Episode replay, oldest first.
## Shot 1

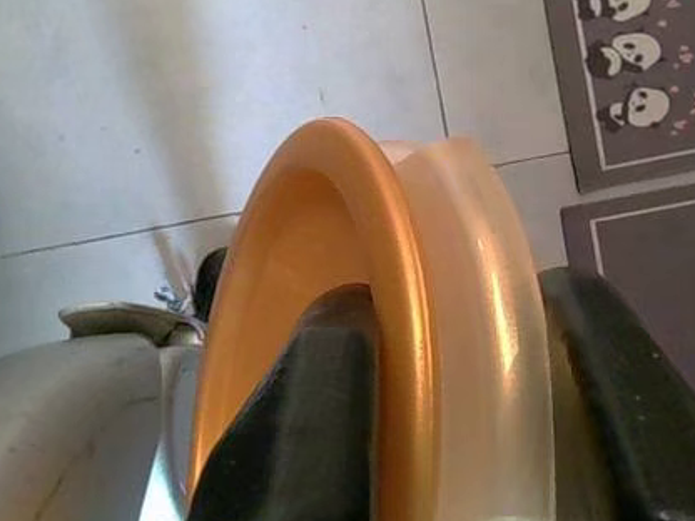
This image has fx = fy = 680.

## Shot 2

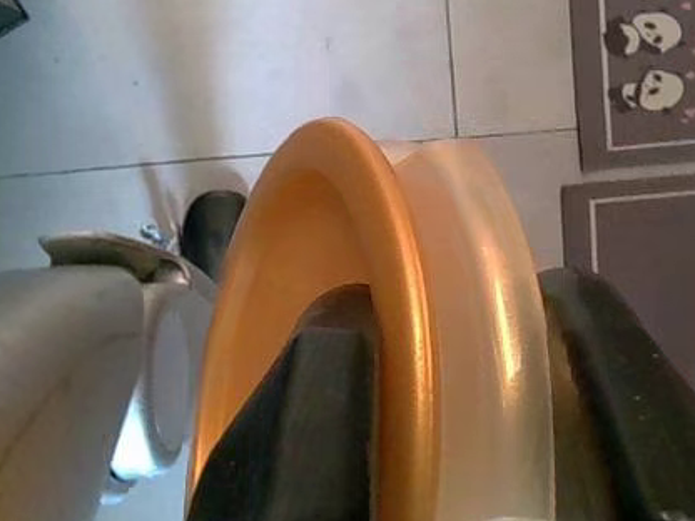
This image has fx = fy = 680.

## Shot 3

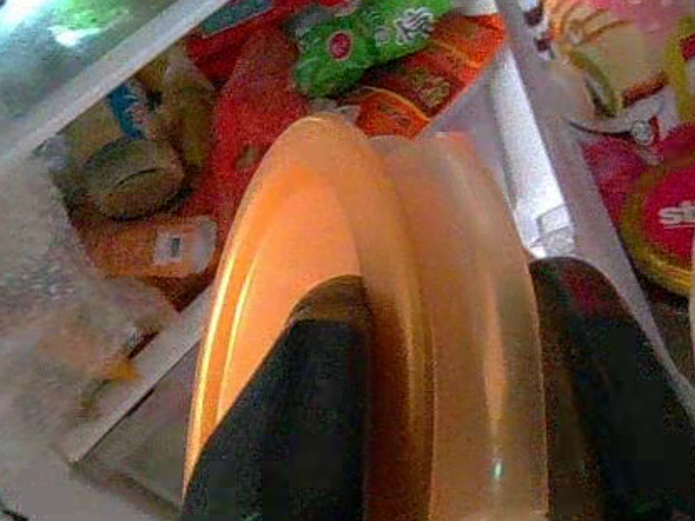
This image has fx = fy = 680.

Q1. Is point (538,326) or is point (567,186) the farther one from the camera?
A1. point (567,186)

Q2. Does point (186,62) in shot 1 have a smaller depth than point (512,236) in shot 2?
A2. no

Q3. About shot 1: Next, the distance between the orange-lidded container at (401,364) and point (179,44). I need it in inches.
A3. about 23.3in

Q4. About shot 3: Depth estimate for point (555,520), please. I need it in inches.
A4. about 2.8in

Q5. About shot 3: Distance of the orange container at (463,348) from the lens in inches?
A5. about 3.0in

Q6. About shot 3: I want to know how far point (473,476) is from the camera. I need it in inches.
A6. about 2.8in

